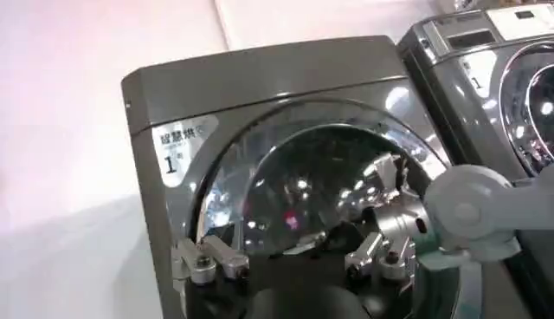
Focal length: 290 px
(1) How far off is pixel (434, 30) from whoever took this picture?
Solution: 77.9 cm.
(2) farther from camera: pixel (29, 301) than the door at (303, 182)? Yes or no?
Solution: Yes.
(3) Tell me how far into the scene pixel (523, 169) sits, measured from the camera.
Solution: 69.9 cm.
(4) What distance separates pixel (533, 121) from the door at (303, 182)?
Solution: 67.1 cm.
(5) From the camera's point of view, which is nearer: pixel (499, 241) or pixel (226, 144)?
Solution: Pixel (499, 241).
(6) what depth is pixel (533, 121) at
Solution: 75.2 cm.
